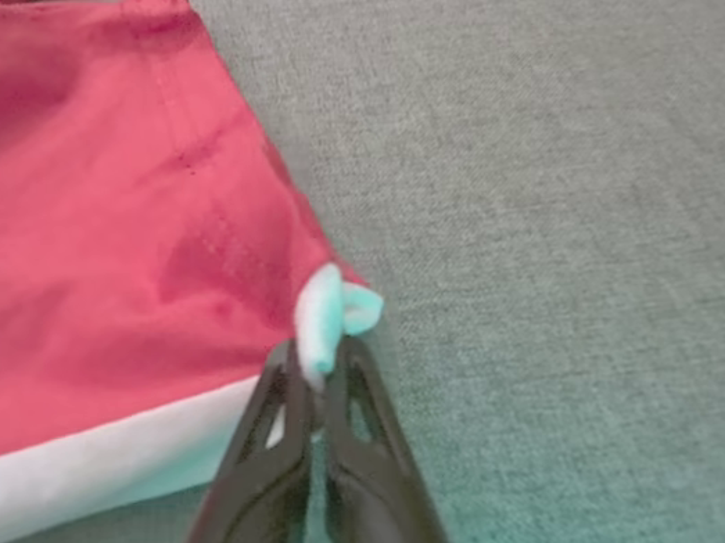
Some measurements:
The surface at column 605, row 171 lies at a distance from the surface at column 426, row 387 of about 0.071m.
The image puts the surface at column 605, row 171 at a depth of 0.161m.
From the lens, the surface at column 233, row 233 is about 0.128m away.
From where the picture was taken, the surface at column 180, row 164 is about 0.144m away.
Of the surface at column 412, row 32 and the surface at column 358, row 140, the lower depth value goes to the surface at column 358, row 140.
